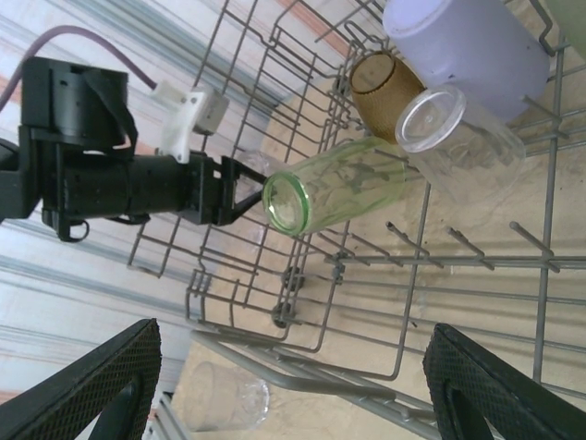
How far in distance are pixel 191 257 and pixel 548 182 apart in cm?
71.2

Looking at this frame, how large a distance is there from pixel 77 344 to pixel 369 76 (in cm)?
72.9

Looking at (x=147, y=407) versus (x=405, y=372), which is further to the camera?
(x=405, y=372)

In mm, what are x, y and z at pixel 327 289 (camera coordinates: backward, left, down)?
(-478, -45, 91)

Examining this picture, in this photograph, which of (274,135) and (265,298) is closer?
(265,298)

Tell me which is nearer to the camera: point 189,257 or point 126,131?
point 126,131

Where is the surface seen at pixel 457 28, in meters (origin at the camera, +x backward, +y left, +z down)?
(-0.242, -0.111, -0.129)

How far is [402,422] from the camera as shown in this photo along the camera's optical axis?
0.554 ft

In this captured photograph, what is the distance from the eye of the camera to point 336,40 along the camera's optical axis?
0.676 m

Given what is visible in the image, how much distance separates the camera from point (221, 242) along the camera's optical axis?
855mm

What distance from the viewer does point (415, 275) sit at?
36.6 centimetres

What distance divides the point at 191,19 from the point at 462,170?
0.695 m

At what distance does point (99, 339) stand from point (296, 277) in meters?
0.479

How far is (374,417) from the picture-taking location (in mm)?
356

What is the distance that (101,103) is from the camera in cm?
26.9

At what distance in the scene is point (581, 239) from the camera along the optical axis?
271 millimetres

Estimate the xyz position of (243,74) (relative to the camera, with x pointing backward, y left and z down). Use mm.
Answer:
(-868, 119, -349)

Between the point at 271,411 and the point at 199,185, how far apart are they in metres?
0.330

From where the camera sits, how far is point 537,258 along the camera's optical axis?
268 mm

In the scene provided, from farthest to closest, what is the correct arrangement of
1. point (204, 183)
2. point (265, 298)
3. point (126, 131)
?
point (265, 298) → point (204, 183) → point (126, 131)

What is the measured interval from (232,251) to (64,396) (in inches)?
28.54

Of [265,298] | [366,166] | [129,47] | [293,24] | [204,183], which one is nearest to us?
[204,183]

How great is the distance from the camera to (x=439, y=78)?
10.98 inches
